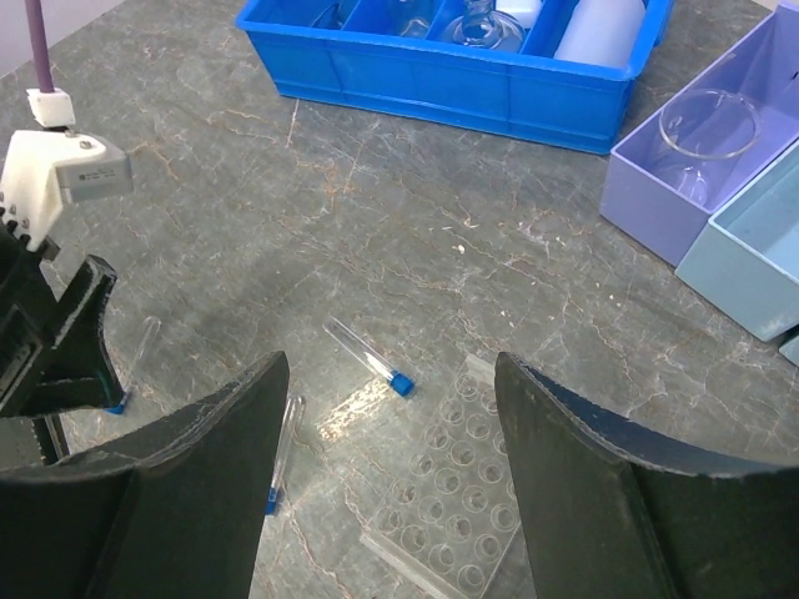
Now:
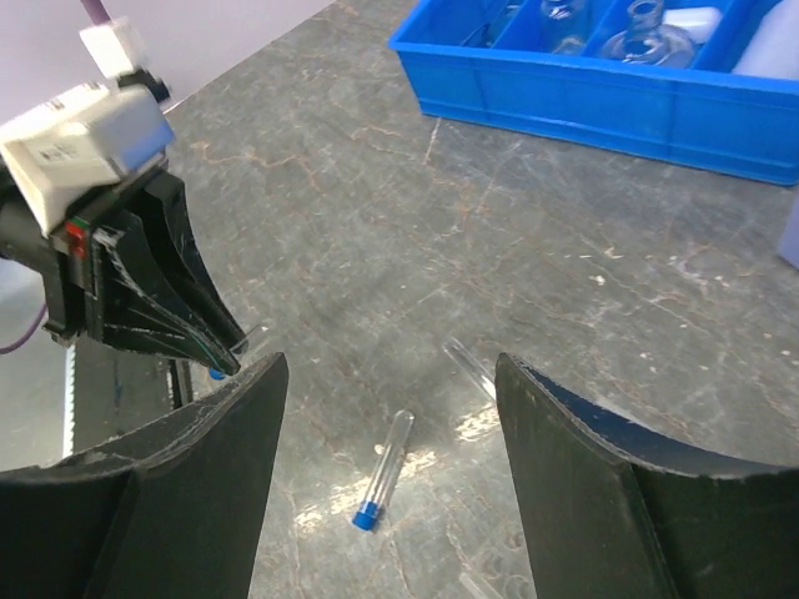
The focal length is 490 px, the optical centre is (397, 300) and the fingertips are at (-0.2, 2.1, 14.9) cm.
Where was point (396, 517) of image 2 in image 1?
[295, 496]
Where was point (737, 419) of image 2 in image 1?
[579, 358]
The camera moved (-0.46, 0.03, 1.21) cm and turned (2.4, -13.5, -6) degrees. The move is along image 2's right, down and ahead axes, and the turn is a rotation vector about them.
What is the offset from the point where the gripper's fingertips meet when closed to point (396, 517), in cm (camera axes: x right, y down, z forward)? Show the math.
In image 1: (295, 496)
Lens distortion: small
Corrected for the turn = (295, 496) rotated by (-2.4, 13.5, 6) degrees = (390, 509)
Disparity in y = 509 - 517 = -8 px, too small to triangulate
Depth: about 32.8 cm
Right of the camera = (x - centre x) * depth / focal length = (396 - 397) * 32.8 / 490 = -0.1 cm
Down from the camera = (y - centre y) * depth / focal length = (517 - 300) * 32.8 / 490 = 14.5 cm
Offset = (right, down, depth) - fingertips = (-0.1, 14.5, 32.8) - (-0.2, 2.1, 14.9) = (0.1, 12.4, 17.9) cm
Between the fingers? no
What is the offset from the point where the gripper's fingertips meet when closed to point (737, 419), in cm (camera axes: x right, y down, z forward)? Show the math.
In image 1: (579, 358)
Lens distortion: small, but there's too little parallax to triangulate reliably
Depth: about 28.3 cm
Right of the camera: about 19.9 cm
Down from the camera: about 7.0 cm
Offset = (right, down, depth) - fingertips = (19.9, 7.0, 28.3) - (-0.2, 2.1, 14.9) = (20.1, 4.9, 13.4) cm
Between the fingers? no
